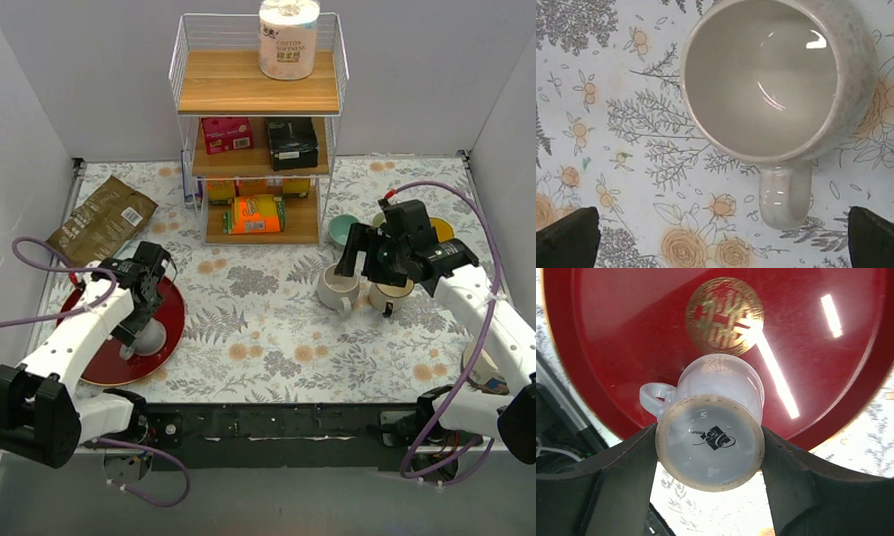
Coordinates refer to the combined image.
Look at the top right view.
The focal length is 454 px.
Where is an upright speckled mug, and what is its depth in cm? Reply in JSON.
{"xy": [775, 79], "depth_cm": 27.7}
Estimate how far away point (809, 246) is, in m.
0.311
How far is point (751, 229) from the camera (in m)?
0.325
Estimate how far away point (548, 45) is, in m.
0.353
